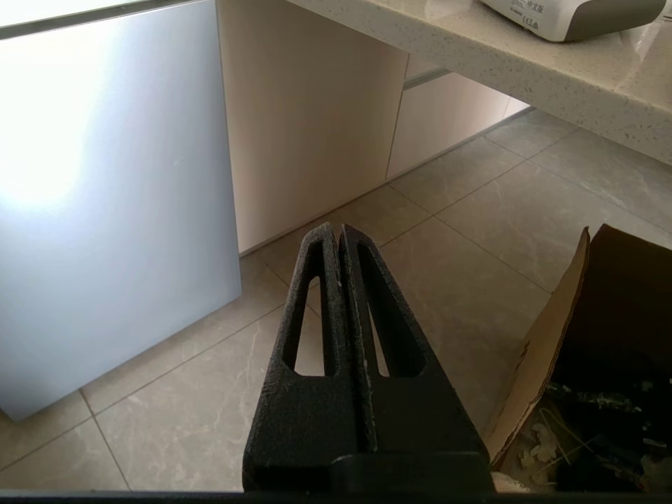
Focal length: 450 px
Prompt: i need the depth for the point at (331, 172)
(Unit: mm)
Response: 1333 mm or so.

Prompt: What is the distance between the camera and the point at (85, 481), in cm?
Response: About 89.7 cm from the camera.

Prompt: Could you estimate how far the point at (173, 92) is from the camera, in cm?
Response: That's 76.6 cm.

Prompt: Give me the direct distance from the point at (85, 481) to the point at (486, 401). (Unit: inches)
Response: Estimated: 35.6 in.

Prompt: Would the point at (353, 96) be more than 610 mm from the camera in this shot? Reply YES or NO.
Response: YES

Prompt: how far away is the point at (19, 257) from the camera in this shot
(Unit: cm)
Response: 73.8 cm or so.

